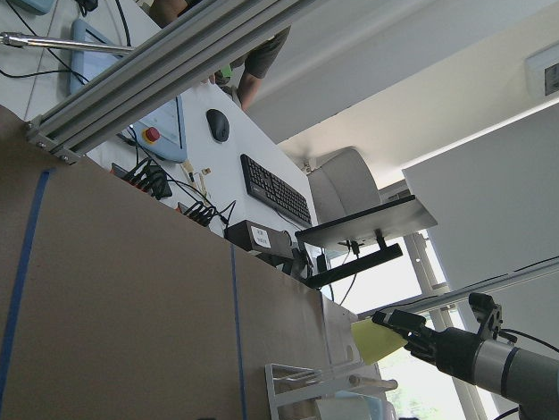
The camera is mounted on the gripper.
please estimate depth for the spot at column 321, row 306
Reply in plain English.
It's 113.9 centimeters away.
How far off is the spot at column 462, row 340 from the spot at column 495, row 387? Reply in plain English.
Roughly 7.8 centimeters in a straight line.
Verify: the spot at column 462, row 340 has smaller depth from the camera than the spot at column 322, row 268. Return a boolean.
true
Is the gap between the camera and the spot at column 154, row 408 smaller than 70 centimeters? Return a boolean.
true
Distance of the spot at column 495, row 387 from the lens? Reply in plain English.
Estimated at 62.0 centimeters.
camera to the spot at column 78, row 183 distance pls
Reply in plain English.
The camera is 55.8 centimeters from the spot at column 78, row 183.
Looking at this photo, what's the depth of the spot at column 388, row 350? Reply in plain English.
Looks like 74.5 centimeters.
